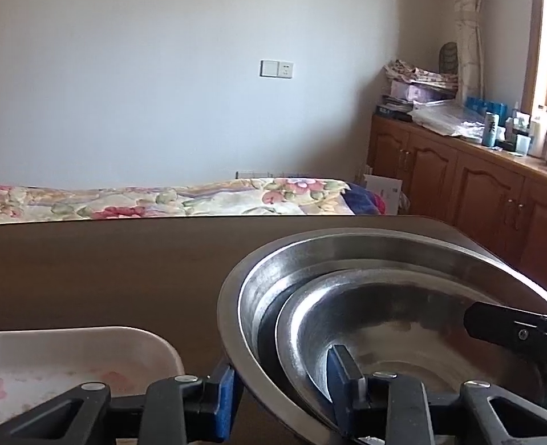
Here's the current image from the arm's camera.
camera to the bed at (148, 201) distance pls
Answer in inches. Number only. 51.1
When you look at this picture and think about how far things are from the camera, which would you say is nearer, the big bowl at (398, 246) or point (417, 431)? point (417, 431)
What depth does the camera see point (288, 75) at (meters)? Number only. 2.102
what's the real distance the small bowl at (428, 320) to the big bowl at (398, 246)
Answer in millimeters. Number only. 42
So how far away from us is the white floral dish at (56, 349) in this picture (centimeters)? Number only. 21.5
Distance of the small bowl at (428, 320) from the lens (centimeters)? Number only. 20.8
